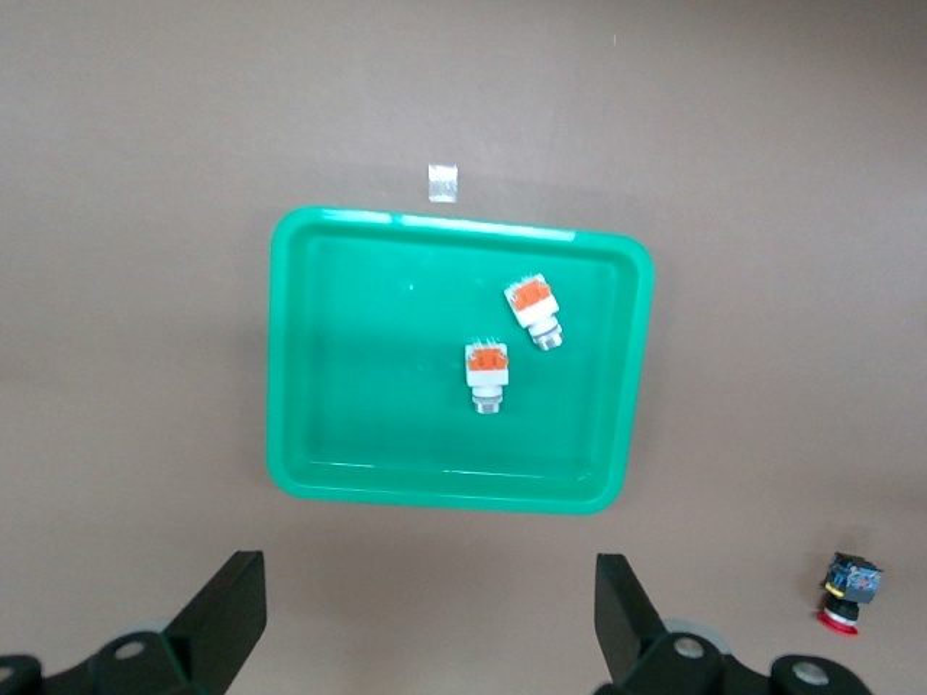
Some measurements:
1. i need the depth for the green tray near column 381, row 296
50.9 cm
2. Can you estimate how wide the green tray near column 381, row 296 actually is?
32.7 cm
